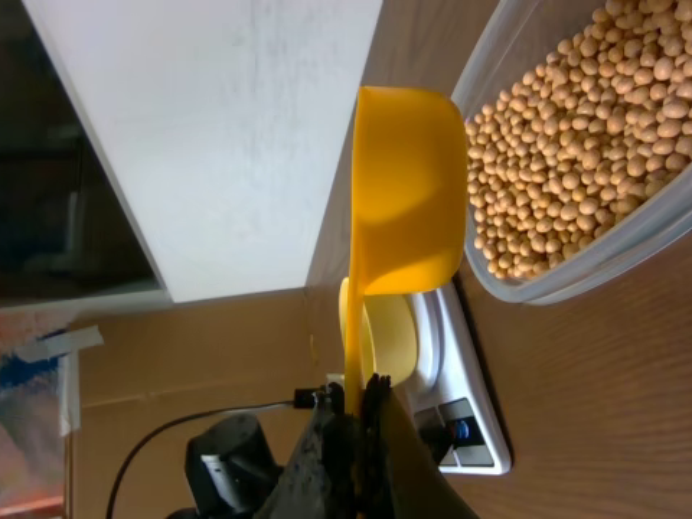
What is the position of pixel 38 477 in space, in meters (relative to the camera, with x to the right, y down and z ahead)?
(-0.682, 0.484, 1.026)

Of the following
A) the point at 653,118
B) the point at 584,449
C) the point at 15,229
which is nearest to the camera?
the point at 653,118

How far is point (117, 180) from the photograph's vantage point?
728mm

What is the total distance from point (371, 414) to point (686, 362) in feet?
0.653

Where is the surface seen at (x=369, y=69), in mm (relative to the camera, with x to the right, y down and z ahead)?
(30, -238, 584)

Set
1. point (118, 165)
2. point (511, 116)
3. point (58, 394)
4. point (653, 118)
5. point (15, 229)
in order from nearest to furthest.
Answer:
1. point (653, 118)
2. point (511, 116)
3. point (118, 165)
4. point (58, 394)
5. point (15, 229)

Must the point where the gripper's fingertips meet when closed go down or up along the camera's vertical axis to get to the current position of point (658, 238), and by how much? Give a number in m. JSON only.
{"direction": "up", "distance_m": 0.041}

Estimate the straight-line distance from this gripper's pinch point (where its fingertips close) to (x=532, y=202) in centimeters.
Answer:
16.1

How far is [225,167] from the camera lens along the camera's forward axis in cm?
74.1

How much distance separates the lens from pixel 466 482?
0.451 m

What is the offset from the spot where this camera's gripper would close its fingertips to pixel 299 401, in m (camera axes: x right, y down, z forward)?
(-0.046, 0.108, 0.375)

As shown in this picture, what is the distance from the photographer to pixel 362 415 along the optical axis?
8.5cm

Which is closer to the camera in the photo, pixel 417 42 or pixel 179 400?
pixel 417 42

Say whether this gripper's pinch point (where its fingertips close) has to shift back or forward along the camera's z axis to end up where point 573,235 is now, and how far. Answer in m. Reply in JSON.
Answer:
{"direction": "forward", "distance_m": 0.104}

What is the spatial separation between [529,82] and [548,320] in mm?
156

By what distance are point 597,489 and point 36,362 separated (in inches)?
48.03

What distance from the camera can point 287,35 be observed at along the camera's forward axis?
21.14 inches

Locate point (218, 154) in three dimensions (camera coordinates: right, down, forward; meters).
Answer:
(-0.194, -0.159, 0.709)

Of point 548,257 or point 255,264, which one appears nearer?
point 548,257

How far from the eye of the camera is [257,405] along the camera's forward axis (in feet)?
3.794

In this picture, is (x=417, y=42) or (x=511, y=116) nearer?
(x=511, y=116)

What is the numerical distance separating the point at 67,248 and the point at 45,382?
338 millimetres

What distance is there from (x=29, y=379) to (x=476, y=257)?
1.209 meters

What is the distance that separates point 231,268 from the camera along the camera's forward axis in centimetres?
110.0

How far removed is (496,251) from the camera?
0.754 ft

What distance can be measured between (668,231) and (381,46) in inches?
18.38

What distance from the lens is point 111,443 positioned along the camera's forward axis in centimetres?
107.1
